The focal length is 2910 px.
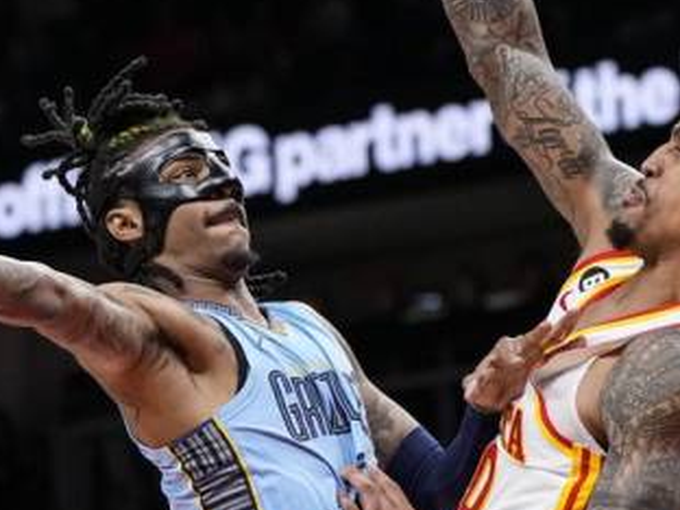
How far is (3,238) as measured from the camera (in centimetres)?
1781

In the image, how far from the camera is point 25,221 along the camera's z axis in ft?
58.3

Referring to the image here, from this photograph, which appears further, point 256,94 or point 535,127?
point 256,94

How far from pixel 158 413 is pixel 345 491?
418mm

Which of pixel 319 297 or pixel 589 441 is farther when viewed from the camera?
pixel 319 297

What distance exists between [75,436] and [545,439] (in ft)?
42.0

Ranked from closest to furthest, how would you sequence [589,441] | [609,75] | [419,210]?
[589,441]
[609,75]
[419,210]

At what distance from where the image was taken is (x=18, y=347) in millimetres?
21158

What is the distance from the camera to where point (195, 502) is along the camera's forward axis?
6.03 metres

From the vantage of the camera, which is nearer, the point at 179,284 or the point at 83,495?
the point at 179,284

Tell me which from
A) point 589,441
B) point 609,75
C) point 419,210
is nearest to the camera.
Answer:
point 589,441

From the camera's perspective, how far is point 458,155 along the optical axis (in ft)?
55.6

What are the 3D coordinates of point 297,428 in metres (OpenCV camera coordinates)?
(-0.09, 0.36, 6.04)

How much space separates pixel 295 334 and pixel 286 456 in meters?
0.39

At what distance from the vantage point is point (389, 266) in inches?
855

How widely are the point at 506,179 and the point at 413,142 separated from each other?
614 millimetres

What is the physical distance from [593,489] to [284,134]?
11.8m

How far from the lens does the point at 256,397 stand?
602 cm

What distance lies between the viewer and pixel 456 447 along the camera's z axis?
6.18 meters

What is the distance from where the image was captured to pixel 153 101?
6.39 m

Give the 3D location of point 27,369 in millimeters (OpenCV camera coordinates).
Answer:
(-2275, 832, 21223)

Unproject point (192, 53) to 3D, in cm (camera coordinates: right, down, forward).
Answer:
(-97, -132, 1909)

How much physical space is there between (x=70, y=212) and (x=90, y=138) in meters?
11.4
